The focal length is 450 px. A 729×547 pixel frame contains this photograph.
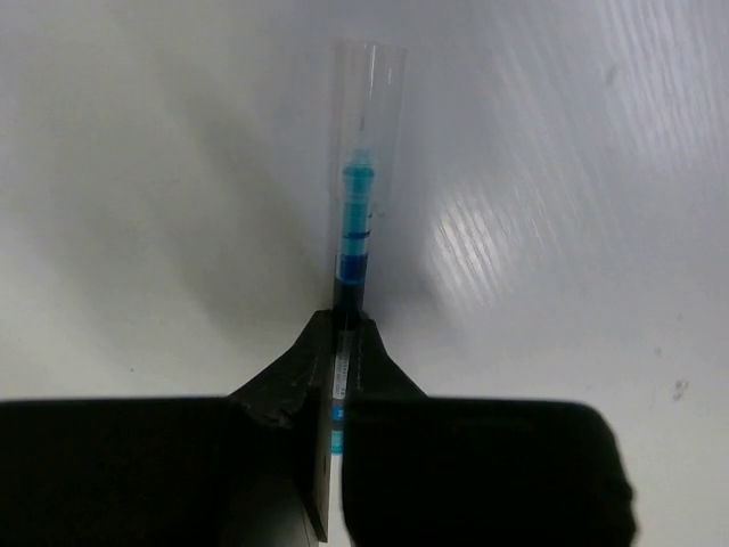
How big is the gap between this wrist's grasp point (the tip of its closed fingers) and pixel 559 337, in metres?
0.072

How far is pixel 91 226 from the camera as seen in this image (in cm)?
13.9

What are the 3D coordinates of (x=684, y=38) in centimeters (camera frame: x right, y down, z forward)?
(7.8, -5.8, 10.8)

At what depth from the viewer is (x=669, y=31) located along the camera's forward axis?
0.108 metres

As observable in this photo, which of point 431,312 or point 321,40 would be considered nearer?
point 321,40

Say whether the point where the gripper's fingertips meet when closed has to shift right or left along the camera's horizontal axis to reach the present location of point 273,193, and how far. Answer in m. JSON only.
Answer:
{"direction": "left", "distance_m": 0.020}

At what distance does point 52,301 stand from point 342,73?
12.5 centimetres

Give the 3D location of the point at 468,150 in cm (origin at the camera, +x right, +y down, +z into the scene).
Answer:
(2.9, -3.5, 12.3)

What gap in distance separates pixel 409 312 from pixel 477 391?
0.043m

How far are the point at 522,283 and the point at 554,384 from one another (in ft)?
0.148

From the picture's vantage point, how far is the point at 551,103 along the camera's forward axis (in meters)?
0.116

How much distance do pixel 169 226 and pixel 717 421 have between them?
0.206 meters

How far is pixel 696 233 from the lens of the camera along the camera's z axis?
0.431 ft

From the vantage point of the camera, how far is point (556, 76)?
0.372 ft

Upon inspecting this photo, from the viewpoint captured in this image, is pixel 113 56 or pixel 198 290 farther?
pixel 198 290

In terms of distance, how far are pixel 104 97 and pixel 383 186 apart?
80 millimetres

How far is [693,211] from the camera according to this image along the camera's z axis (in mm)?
128

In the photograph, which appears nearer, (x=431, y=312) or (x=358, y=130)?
(x=358, y=130)

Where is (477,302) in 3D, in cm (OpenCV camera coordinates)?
(3.7, 0.8, 14.6)

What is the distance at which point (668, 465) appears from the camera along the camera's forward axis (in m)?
0.178

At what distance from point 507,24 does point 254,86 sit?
0.066 m

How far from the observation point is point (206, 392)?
0.170 metres

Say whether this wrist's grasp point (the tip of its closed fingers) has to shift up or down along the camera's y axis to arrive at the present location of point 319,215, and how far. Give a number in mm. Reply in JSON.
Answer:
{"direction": "up", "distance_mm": 35}

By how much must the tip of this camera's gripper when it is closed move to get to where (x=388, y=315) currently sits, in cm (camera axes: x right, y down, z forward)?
(1.4, -0.4, 0.0)

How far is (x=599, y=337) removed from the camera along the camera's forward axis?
150 millimetres
